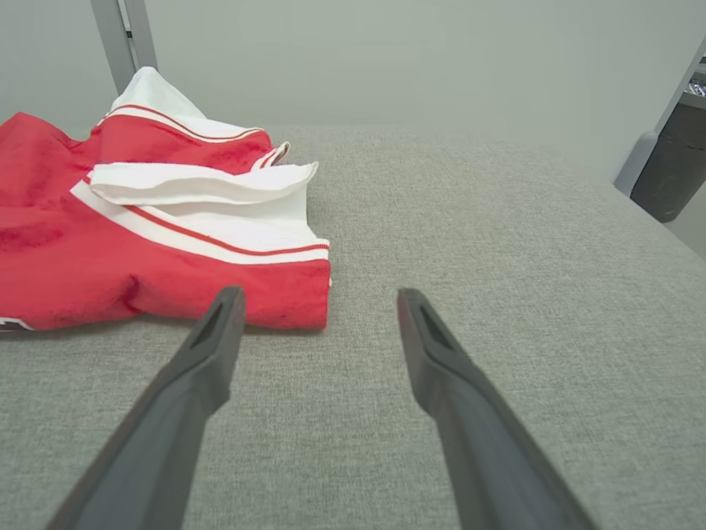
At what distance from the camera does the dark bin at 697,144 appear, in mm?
881 mm
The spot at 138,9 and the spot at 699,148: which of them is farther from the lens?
the spot at 699,148
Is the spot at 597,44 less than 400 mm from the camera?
nope
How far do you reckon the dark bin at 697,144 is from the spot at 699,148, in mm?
15 mm
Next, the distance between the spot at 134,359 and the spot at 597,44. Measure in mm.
866 mm
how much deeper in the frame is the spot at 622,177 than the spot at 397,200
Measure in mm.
615 mm
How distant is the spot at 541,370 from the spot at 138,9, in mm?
693 mm
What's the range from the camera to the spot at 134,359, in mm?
165 mm
